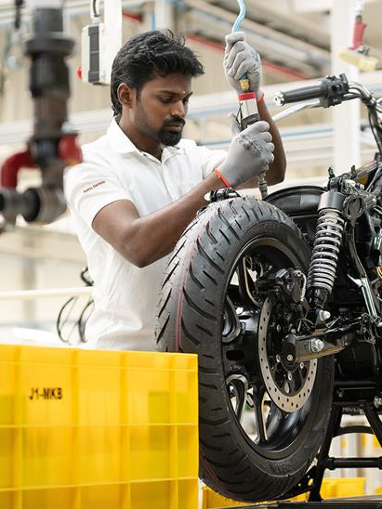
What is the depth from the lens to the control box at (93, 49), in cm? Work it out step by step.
Edge pixels: (92, 23), (94, 84)
Real size across the line of sight ≈ 21.2 cm
Size in pixels = √((94 - 92)² + (84 - 23)²) = 61 px
Focal length ≈ 1080 px
Depth = focal length × real size / size in pixels = 1080 × 21.2 / 61 = 375.3 cm
